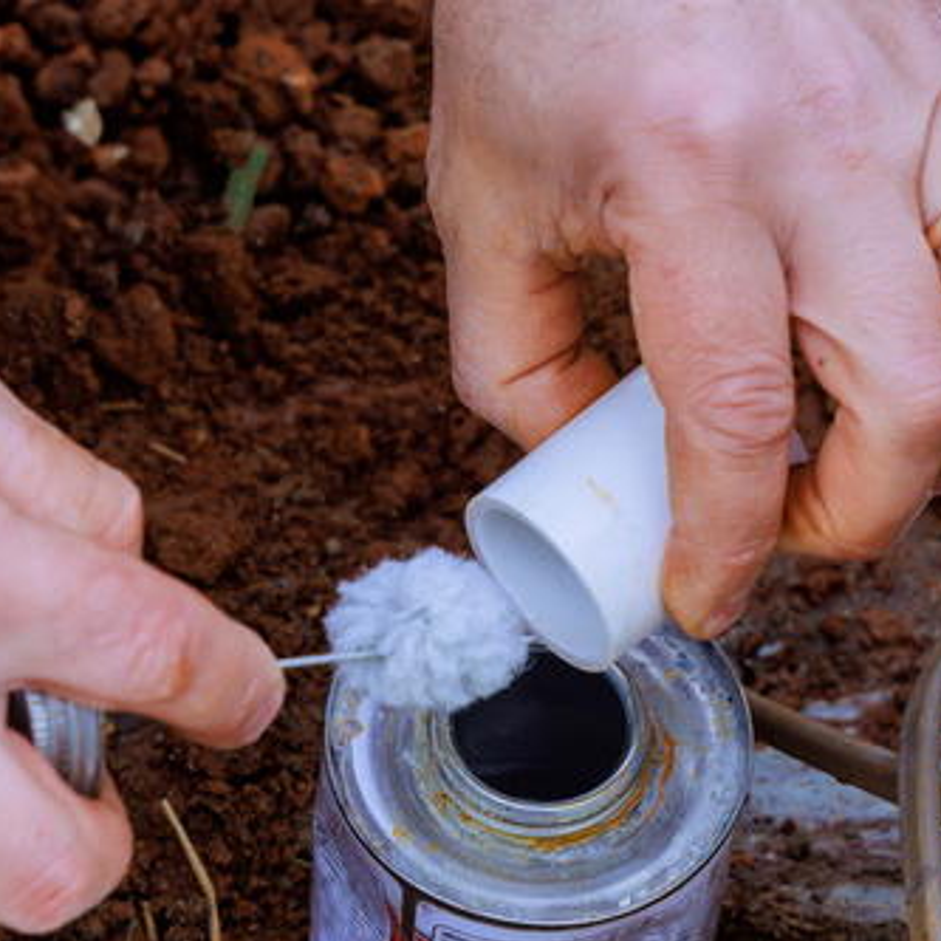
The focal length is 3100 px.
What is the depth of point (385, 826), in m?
0.498
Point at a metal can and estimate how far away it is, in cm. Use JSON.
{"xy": [524, 891], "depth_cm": 49.5}
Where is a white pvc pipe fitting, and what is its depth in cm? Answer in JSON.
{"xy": [586, 527], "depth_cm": 46.8}
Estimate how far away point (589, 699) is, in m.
0.527
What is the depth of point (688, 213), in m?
0.459
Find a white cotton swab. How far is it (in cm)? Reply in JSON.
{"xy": [425, 631], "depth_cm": 48.6}
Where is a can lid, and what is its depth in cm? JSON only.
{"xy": [543, 837], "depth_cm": 50.2}
